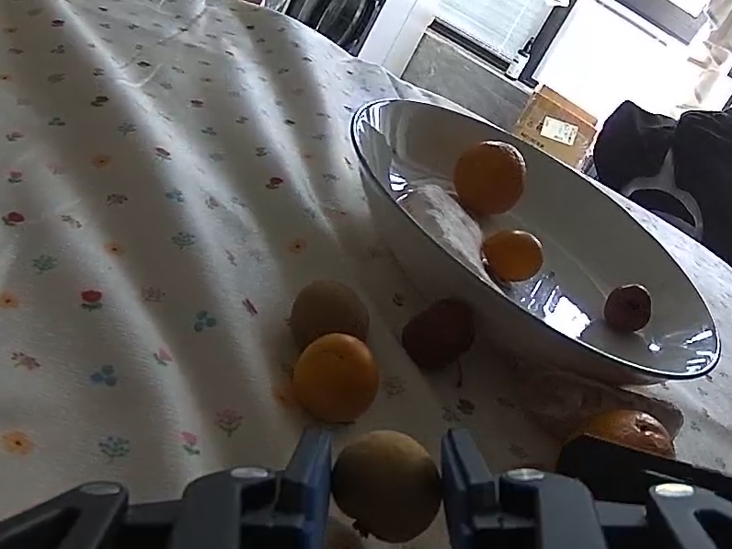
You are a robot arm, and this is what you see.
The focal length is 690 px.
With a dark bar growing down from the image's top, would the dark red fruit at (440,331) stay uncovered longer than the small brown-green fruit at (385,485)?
no
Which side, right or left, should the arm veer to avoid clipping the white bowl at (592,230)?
left
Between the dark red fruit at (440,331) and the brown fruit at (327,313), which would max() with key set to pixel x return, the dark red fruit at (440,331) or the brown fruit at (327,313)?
the dark red fruit
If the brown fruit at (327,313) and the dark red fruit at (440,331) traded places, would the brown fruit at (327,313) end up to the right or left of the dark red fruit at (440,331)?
right
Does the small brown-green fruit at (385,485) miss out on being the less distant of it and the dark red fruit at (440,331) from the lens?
no
